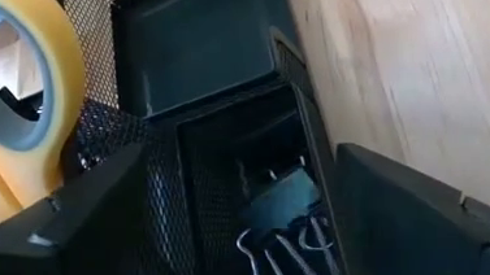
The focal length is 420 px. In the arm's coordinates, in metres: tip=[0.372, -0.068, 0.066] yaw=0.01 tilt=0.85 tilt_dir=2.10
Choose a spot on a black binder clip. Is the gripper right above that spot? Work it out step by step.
Black binder clip: at (281, 231)
Going straight down, the gripper lands at: (330, 195)
Error right in the picture ≈ -0.021 m
Error up in the picture ≈ -0.014 m
Picture right, in the arm's axes = (cos(yaw), sin(yaw)) = (cos(0.01), sin(0.01)) = (1.000, 0.010)
Picture up, in the arm's axes = (-sin(yaw), cos(yaw)) = (-0.010, 1.000)
Move = error right × picture right + error up × picture up = -0.021 × (1.000, 0.010) + (-0.014) × (-0.010, 1.000) = (-0.021, -0.014) m
Target = tip + move = (0.372, -0.068) + (-0.021, -0.014) = (0.351, -0.082) m
Length of the move = √((-0.021)² + (-0.014)²) = 0.025 m
Lined up (within 0.02 m)? 0.025 ≥ 0.02, so no
